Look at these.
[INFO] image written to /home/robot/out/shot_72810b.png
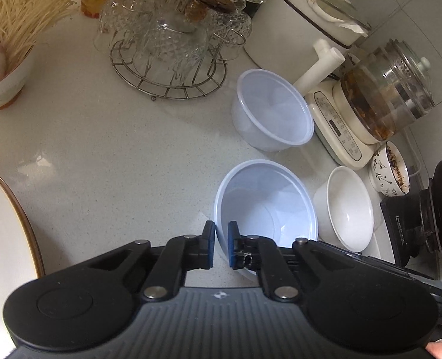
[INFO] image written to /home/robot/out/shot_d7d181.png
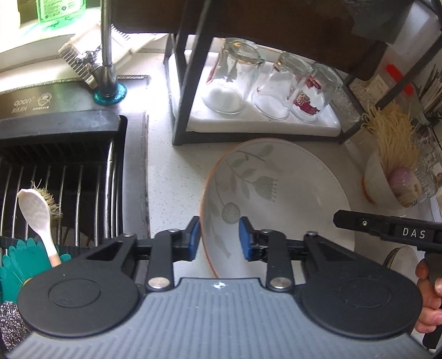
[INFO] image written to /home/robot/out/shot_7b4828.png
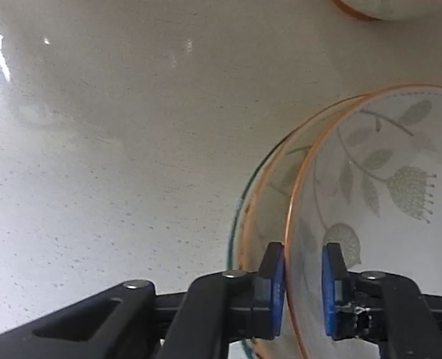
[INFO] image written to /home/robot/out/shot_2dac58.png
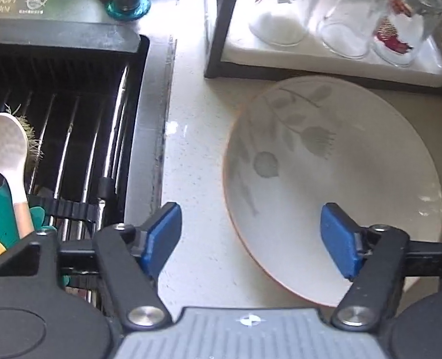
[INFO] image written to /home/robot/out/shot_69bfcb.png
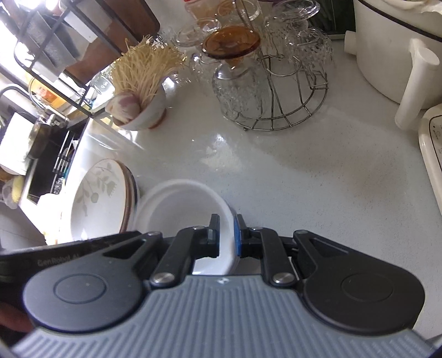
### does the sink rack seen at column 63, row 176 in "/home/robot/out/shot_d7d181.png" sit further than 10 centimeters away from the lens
yes

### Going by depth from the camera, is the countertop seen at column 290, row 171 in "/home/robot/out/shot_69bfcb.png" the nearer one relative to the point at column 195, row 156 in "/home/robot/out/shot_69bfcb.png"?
yes

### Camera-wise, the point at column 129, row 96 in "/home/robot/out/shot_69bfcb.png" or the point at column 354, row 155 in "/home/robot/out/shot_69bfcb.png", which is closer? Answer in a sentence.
That would be the point at column 354, row 155 in "/home/robot/out/shot_69bfcb.png".

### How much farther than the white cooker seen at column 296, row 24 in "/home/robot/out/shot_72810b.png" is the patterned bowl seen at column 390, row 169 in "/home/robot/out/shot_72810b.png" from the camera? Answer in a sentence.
My estimate is 7.8 centimeters.

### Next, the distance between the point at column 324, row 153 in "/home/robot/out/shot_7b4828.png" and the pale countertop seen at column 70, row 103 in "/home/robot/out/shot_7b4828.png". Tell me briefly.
Somewhere around 14.1 centimeters.

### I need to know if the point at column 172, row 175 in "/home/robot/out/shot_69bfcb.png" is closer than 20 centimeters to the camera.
no

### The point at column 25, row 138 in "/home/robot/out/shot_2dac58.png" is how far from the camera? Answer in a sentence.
That's 29.4 centimeters.

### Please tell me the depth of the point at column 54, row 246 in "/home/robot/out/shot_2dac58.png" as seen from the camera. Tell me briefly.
8.8 centimeters or so.

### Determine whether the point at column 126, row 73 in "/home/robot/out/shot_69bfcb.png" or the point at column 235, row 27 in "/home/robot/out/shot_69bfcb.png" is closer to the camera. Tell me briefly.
Going with the point at column 235, row 27 in "/home/robot/out/shot_69bfcb.png".

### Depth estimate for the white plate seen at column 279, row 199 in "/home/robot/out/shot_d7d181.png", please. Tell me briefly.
23.1 centimeters from the camera.

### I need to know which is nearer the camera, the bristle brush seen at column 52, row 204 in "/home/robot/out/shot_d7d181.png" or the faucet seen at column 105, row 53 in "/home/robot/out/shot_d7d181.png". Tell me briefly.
The faucet.

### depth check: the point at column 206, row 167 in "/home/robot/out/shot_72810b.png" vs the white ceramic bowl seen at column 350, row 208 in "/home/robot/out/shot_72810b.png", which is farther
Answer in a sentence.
That's the white ceramic bowl seen at column 350, row 208 in "/home/robot/out/shot_72810b.png".

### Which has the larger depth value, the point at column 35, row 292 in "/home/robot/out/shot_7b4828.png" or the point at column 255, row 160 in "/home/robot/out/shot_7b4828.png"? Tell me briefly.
Probably the point at column 255, row 160 in "/home/robot/out/shot_7b4828.png".

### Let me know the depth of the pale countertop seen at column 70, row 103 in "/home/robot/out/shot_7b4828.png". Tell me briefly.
Estimated at 23.6 centimeters.

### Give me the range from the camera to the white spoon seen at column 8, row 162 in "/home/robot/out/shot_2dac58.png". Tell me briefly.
Approximately 29.4 centimeters.

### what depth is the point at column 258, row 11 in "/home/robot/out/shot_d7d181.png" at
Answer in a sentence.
It's about 16.2 centimeters away.

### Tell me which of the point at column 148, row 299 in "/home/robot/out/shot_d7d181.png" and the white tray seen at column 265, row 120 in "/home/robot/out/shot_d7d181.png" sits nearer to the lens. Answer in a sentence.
The point at column 148, row 299 in "/home/robot/out/shot_d7d181.png" is nearer.

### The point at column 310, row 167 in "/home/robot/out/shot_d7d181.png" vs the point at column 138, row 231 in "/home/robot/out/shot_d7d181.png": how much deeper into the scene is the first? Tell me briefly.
5.9 centimeters, approximately.

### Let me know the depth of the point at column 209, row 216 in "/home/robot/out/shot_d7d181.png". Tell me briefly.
Depth: 17.5 centimeters.

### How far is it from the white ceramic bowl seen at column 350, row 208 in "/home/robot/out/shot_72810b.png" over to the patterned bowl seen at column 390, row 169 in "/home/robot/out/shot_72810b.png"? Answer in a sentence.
That's roughly 13.7 centimeters.

